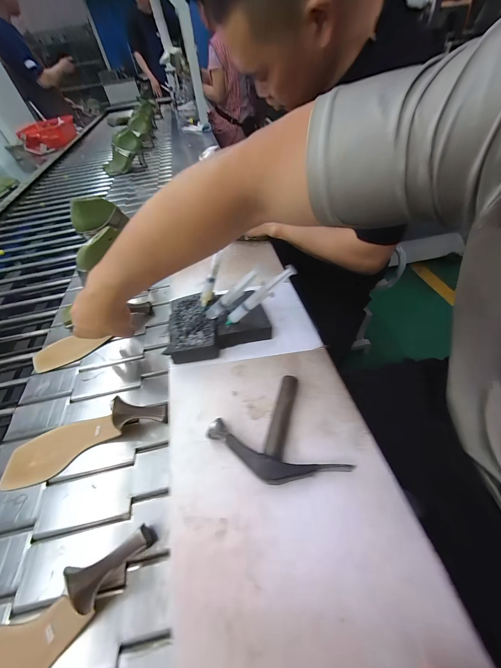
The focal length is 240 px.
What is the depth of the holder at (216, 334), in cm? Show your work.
Endpoints: (164, 351), (272, 333)
Real size ≈ 18.7 cm
Size in the image = sqrt((272 - 164)^2 + (351 - 333)^2) = 109 px
Depth = focal length * real size / size in the image = 240 * 18.7 / 109 = 41.2 cm
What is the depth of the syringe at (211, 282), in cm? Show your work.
Endpoints: (218, 251), (204, 308)
Real size ≈ 10.2 cm
Size in the image = sqrt((218 - 204)^2 + (308 - 251)^2) = 59 px
Depth = focal length * real size / size in the image = 240 * 10.2 / 59 = 41.5 cm
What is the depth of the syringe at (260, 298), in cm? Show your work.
Endpoints: (227, 323), (293, 267)
Real size ≈ 12.8 cm
Size in the image = sqrt((293 - 227)^2 + (323 - 267)^2) = 87 px
Depth = focal length * real size / size in the image = 240 * 12.8 / 87 = 35.3 cm
